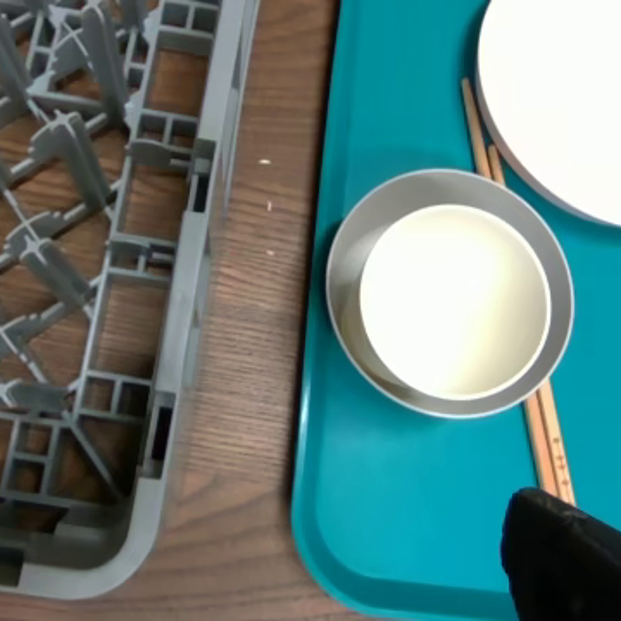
Is the width of the bowl located at (440, 221) smaller than 9 cm? True or false?
false
hey, quick one: which side does the bowl located at (440, 221) need to scoot toward to be centred horizontally in the picture?
left
